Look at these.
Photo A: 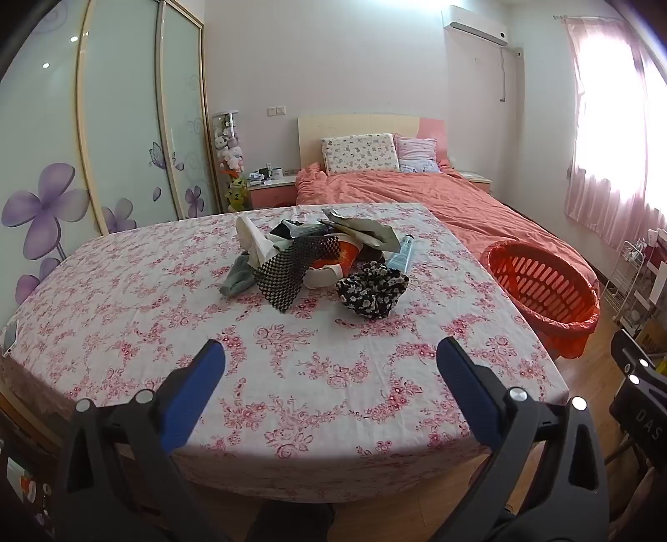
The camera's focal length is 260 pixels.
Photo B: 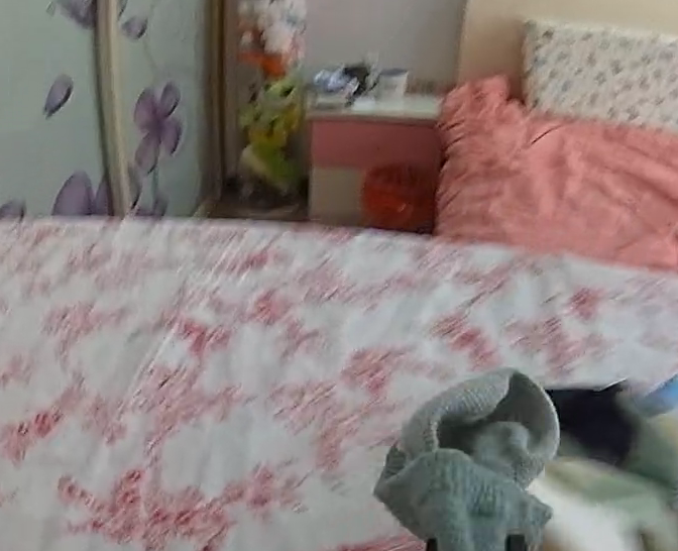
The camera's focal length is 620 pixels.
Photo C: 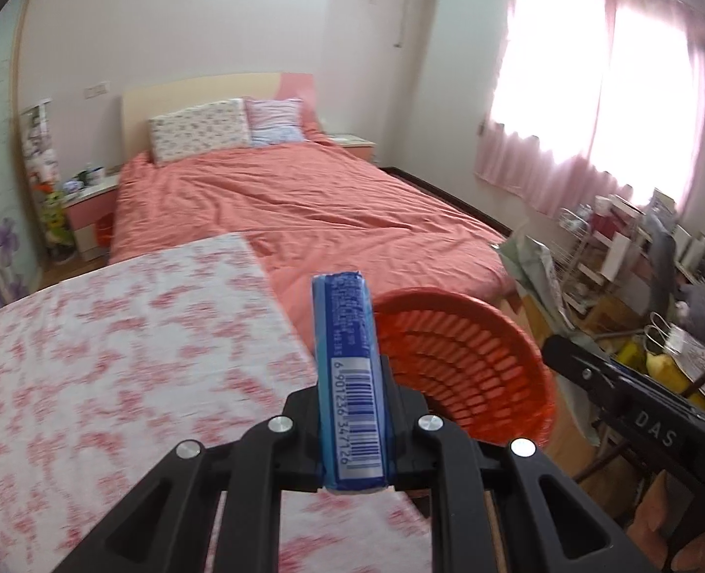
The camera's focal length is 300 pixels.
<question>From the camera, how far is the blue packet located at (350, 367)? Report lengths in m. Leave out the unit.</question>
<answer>0.085</answer>
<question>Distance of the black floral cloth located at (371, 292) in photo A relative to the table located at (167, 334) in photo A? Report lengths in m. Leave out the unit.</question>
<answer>0.265</answer>
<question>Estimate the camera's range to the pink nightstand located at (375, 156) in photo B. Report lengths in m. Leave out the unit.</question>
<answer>1.992</answer>
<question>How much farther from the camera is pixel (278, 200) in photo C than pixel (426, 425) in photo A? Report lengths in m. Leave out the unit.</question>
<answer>1.042</answer>
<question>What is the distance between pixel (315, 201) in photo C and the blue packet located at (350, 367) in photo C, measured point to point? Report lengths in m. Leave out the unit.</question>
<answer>1.230</answer>
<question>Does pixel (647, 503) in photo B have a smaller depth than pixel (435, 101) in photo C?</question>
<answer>Yes.</answer>
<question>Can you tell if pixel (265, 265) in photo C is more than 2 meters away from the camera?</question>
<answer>No.</answer>
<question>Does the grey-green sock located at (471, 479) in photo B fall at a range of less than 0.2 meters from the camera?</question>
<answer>Yes.</answer>
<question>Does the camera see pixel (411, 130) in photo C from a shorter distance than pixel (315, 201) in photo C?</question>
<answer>No.</answer>
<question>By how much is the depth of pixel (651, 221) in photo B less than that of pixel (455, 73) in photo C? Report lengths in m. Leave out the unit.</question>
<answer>0.934</answer>
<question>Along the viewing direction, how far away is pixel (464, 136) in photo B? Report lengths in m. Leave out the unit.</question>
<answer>1.649</answer>
